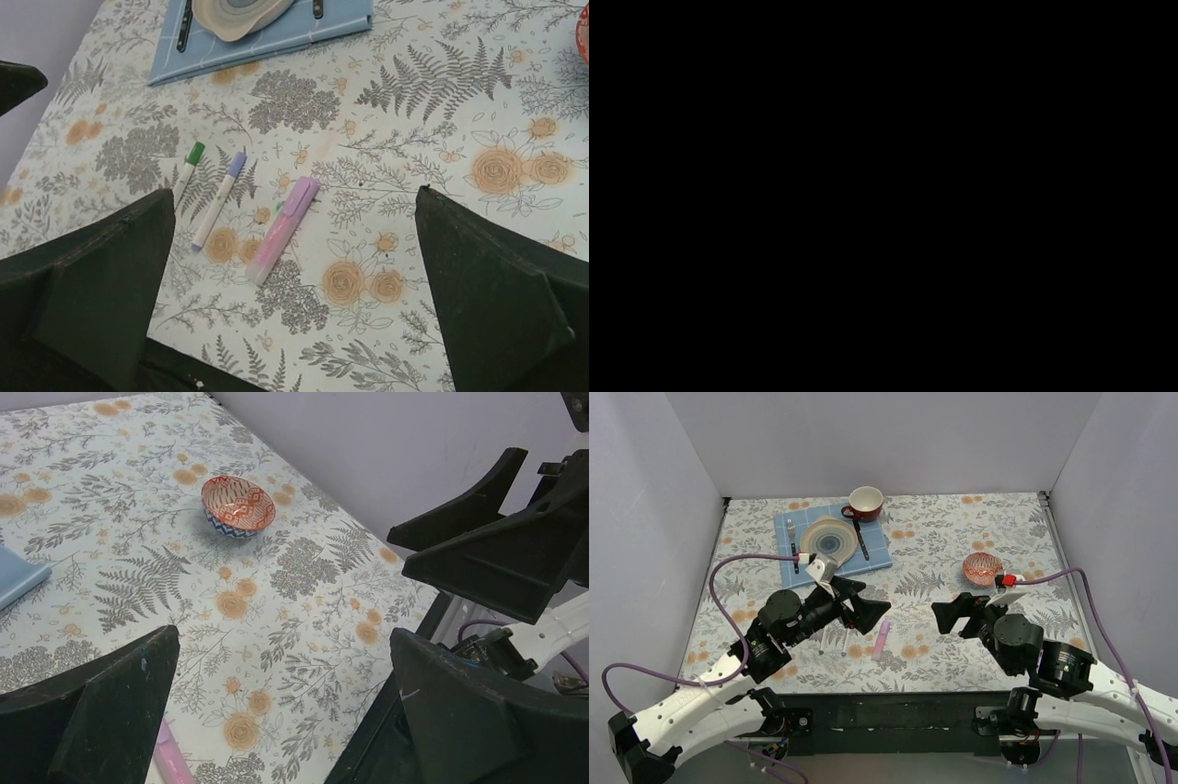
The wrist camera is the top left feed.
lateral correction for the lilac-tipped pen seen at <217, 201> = left
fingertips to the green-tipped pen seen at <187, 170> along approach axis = 0.231 meters
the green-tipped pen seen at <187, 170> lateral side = left
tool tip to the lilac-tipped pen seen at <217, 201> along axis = 0.180 meters
